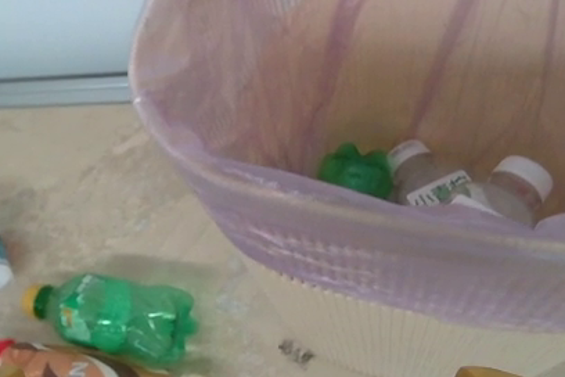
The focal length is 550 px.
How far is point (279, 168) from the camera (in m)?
0.41
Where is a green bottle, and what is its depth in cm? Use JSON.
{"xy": [117, 316], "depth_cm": 43.0}
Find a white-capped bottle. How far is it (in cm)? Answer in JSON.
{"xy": [517, 189], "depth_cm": 38.8}
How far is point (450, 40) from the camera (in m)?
0.39
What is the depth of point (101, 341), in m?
0.43
